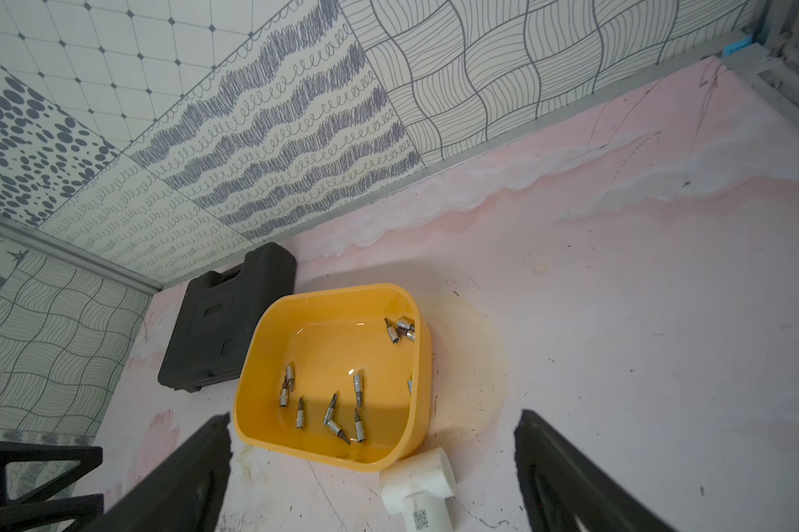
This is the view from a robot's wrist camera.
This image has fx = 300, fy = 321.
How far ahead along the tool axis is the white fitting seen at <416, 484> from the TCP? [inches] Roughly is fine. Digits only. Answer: 3
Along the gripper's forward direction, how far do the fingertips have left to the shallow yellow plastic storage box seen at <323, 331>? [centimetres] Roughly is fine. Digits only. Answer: 28
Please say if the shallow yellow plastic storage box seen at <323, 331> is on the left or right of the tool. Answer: left
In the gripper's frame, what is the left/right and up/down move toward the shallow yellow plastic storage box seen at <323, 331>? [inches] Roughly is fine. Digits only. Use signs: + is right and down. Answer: -3, 8
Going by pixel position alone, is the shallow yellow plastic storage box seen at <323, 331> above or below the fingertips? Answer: above
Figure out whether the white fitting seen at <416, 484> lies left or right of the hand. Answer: right
